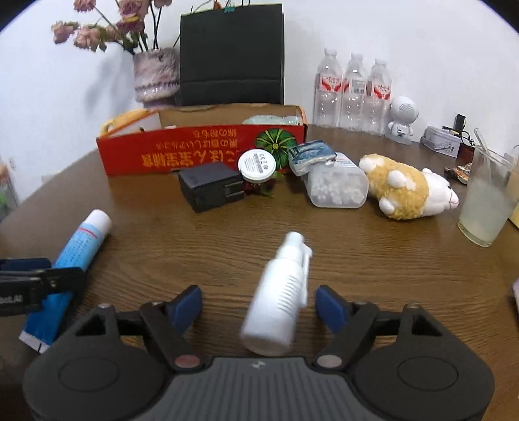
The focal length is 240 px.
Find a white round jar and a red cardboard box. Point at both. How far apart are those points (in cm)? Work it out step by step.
White round jar: pixel (256, 164), depth ≈ 25.3 cm
Red cardboard box: pixel (182, 152), depth ≈ 31.3 cm
Gap in the image plane ≈ 11.2 cm
Depth gap = 31.3 - 25.3 = 6.0 cm
Straight-line distance = √(gap in the image plane² + depth gap²) = √(11.2² + 6.0²) = 12.7 cm
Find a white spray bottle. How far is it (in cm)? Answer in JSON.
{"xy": [279, 291], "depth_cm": 12.0}
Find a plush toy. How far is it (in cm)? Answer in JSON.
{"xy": [405, 188], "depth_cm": 20.8}
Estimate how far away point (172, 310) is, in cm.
9.9
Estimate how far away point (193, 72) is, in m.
0.476
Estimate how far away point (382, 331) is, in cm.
8.2
